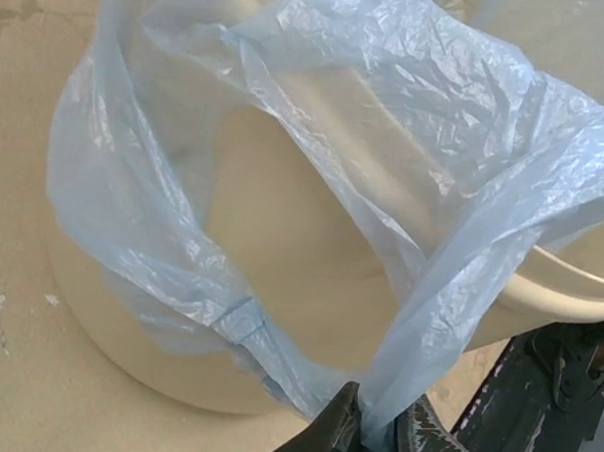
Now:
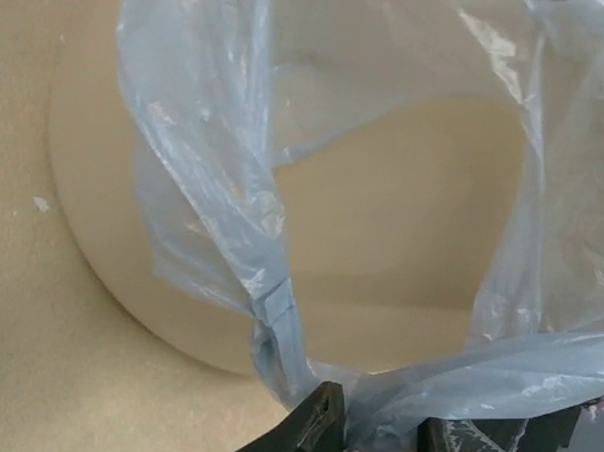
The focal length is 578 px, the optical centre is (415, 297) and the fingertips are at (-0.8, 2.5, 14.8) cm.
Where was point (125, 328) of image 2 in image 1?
[132, 390]
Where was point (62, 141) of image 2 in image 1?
[57, 248]
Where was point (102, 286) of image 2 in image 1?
[107, 358]
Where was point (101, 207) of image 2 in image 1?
[91, 296]
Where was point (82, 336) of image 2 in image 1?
[97, 401]
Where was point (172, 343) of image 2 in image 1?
[171, 395]
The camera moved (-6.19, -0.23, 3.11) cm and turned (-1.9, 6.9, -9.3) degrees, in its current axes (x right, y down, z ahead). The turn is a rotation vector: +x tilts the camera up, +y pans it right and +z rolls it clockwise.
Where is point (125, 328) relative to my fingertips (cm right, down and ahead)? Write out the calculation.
In image 1: (132, 390)
Lens distortion: small
With the camera's turn undone = (132, 390) rotated by (1.9, -6.9, 9.3) degrees = (30, 321)
Parallax in x = 30 − 125 = -95 px
Pixels from centre = 30 − 415 = -385 px
Depth = (focal length × move right − pixels from centre × move ahead) / parallax = (578 × (-6.19) − (-385) × 3.11) / (-95) = (-3577.82 − (-1197.35)) / (-95) = -2380.47 / (-95) = 25.1 cm
Right of the camera = (x − centre x) × depth / focal length = (125 − 415) × 25.1 / 578 = -12.6 cm
Down from the camera = (y − centre y) × depth / focal length = (328 − 297) × 25.1 / 578 = 1.3 cm
From the fingertips = (right, down, depth) − fingertips = (-12.6, 1.3, 25.1) − (-0.8, 2.5, 14.8) = (-11.8, -1.2, 10.3) cm
Would the fingertips close on that exact spot? no
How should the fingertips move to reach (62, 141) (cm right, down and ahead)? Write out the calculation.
In image 1: (57, 248)
Lens distortion: small
With the camera's turn undone = (57, 248) rotated by (1.9, -6.9, 9.3) degrees = (-34, 155)
Parallax in x = -34 − 62 = -96 px
Pixels from centre = -34 − 415 = -449 px
Depth = (focal length × move right − pixels from centre × move ahead) / parallax = (578 × (-6.19) − (-449) × 3.11) / (-96) = (-3577.82 − (-1396.39)) / (-96) = -2181.43 / (-96) = 22.7 cm
Right of the camera ≈ -14.1 cm
Down from the camera ≈ -6.2 cm
From the fingertips = (right, down, depth) − fingertips = (-14.1, -6.2, 22.7) − (-0.8, 2.5, 14.8) = (-13.3, -8.7, 7.9) cm
Would the fingertips close on that exact spot? no
